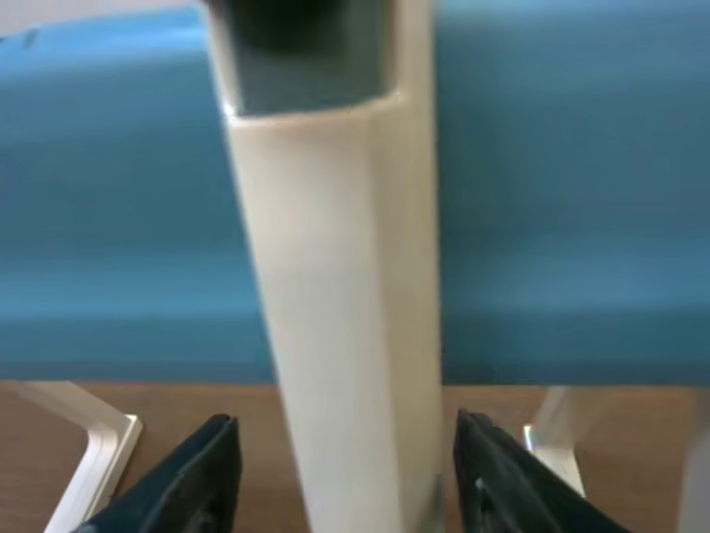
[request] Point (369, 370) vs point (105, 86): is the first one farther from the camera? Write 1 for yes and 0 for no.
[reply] 0
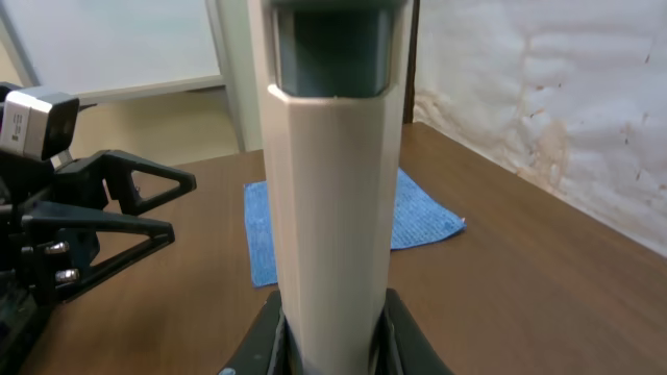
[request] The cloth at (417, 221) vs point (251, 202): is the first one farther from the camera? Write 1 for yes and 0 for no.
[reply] 0
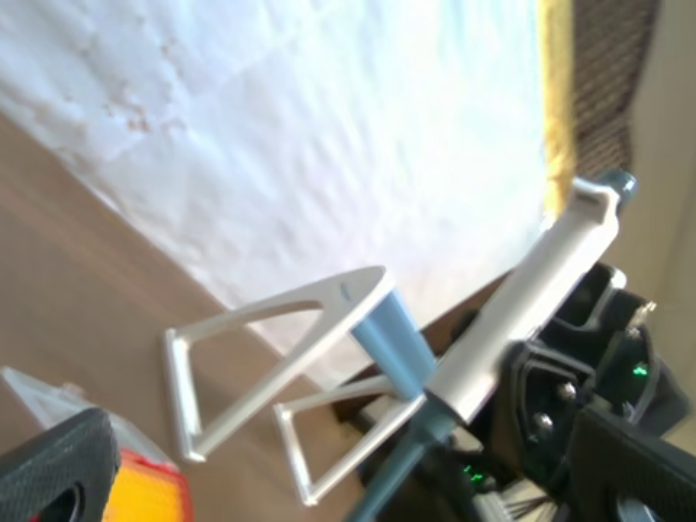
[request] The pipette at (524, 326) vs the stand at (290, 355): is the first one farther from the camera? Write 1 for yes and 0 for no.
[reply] 0
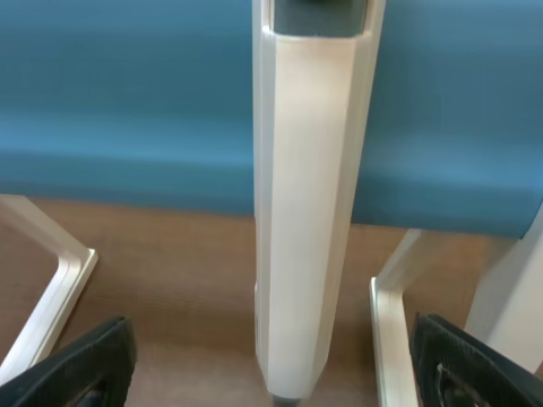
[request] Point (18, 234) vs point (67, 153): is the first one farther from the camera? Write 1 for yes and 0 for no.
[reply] 1
